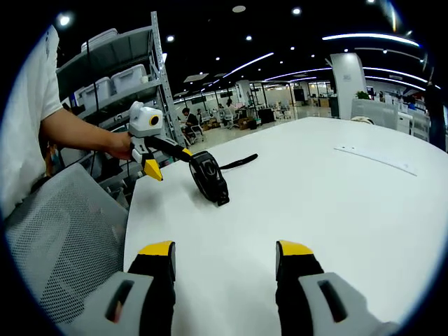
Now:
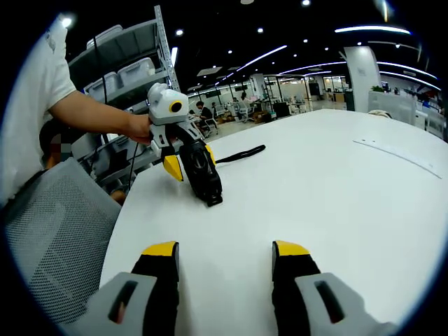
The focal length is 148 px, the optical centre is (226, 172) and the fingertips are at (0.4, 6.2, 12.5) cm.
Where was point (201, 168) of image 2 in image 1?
[213, 175]
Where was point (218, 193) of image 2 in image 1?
[225, 195]
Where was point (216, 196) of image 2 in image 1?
[224, 197]
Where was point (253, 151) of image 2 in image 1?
[247, 159]
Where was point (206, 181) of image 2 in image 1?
[215, 186]
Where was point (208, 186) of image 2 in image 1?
[217, 190]
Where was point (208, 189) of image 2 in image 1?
[217, 192]
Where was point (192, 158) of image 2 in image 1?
[205, 166]
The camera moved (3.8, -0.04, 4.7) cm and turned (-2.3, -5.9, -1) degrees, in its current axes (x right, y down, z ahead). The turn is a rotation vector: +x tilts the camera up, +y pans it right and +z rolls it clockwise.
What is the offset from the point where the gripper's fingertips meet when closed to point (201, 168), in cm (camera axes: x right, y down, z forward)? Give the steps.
Match in image 1: (213, 175)
Lens distortion: small
With the camera's turn undone = (213, 175) rotated by (2.3, 5.9, 1) degrees = (228, 169)
Shift in x = 228 - 201 = 27 px
Pixels from centre = 228 - 226 = 2 px
Depth = (focal length * move right - pixels from centre * move ahead) / shift = (148 * 3.8 - 2 * 4.7) / 27 = (562.4 - 9.4) / 27 = 553 / 27 = 20.5 cm
Right of the camera = (x - centre x) * depth / focal length = (201 - 226) * 20.5 / 148 = -3.5 cm
Down from the camera = (y - centre y) * depth / focal length = (168 - 172) * 20.5 / 148 = -0.6 cm
Offset = (right, down, depth) - fingertips = (-3.5, -0.6, 20.5) - (0.4, 6.2, 12.5) = (-3.9, -6.8, 8.0) cm
Would the fingertips close on that exact spot? no
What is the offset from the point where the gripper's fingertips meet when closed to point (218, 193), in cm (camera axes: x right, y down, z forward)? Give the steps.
Match in image 1: (225, 195)
Lens distortion: small
With the camera's turn undone = (225, 195) rotated by (2.3, 5.9, 1) degrees = (240, 189)
Shift in x = 240 - 218 = 22 px
Pixels from centre = 240 - 226 = 14 px
Depth = (focal length * move right - pixels from centre * move ahead) / shift = (148 * 3.8 - 14 * 4.7) / 22 = (562.4 - 65.8) / 22 = 496.6 / 22 = 22.6 cm
Right of the camera = (x - centre x) * depth / focal length = (218 - 226) * 22.6 / 148 = -1.2 cm
Down from the camera = (y - centre y) * depth / focal length = (193 - 172) * 22.6 / 148 = 3.2 cm
Offset = (right, down, depth) - fingertips = (-1.2, 3.2, 22.6) - (0.4, 6.2, 12.5) = (-1.6, -3.0, 10.1) cm
Would the fingertips close on that exact spot? no
